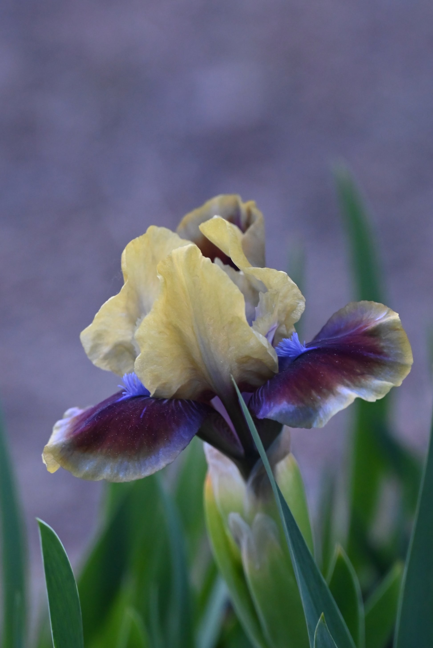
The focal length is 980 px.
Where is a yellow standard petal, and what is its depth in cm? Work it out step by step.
Location: (199, 333)
Edges: (175, 250), (222, 398)
Size in pixels = √((222 − 175)² + (398 − 250)²) = 155 px
Physical size ≈ 3.1 cm
Depth = focal length × physical size / size in pixels = 980 × 3.1 / 155 = 19.6 cm
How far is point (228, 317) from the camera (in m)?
0.193
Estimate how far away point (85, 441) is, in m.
0.196
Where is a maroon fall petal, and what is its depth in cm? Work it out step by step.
Location: (124, 437)
Edges: (43, 455), (213, 411)
Size in pixels = √((213 − 43)² + (455 − 411)²) = 176 px
Physical size ≈ 3.5 cm
Depth = focal length × physical size / size in pixels = 980 × 3.5 / 176 = 19.5 cm
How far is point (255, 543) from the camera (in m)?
0.218
